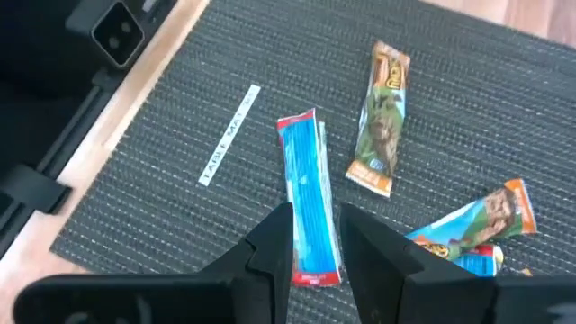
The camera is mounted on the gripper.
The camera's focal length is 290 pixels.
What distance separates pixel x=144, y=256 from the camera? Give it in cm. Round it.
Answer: Somewhere near 23 centimetres.
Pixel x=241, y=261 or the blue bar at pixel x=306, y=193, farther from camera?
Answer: The blue bar at pixel x=306, y=193 is further.
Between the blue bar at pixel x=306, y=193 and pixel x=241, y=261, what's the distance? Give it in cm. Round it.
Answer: Roughly 17 centimetres.
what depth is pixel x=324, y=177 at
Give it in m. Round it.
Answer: About 0.24 metres.
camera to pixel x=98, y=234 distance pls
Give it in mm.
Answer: About 231 millimetres from the camera.
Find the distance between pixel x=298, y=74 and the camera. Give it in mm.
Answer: Looks like 282 millimetres.
